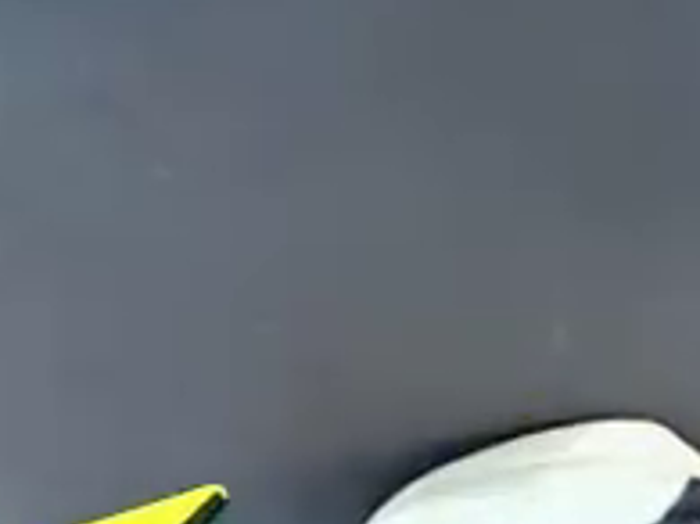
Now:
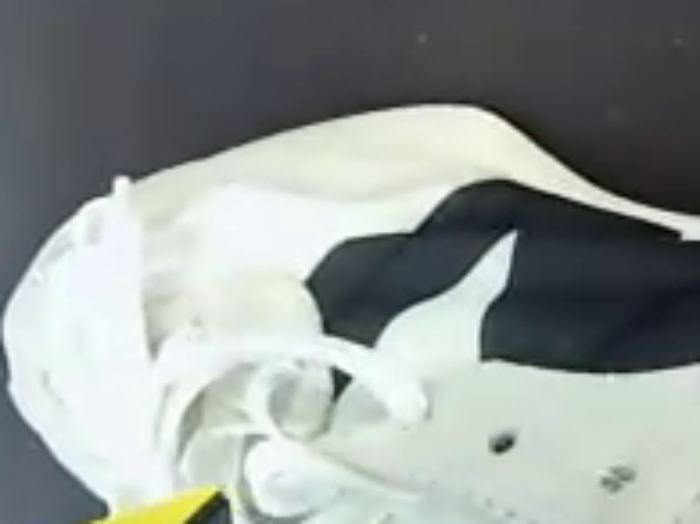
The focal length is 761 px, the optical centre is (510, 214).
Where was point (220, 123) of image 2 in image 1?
[468, 418]
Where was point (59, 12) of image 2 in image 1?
[302, 316]
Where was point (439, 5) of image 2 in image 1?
[628, 362]
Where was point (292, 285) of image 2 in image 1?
out of view
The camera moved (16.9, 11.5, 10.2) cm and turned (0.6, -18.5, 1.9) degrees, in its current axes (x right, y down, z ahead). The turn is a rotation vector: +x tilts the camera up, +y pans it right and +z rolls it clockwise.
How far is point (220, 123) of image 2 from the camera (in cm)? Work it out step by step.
In image 1: (468, 418)
Lens distortion: too large to triangulate
Depth: about 20.3 cm
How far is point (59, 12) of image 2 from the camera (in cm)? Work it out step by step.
In image 1: (302, 316)
Lens distortion: too large to triangulate
Depth: about 21.7 cm
